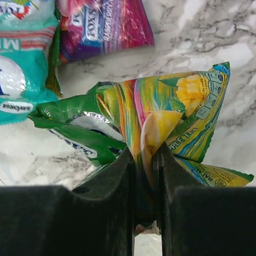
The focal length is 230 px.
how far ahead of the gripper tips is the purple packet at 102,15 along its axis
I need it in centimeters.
Estimated 11.2 centimeters.

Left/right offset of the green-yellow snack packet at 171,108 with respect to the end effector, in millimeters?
Looks like 14 millimeters to the right.

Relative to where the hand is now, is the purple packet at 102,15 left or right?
Pretty sure it's left.

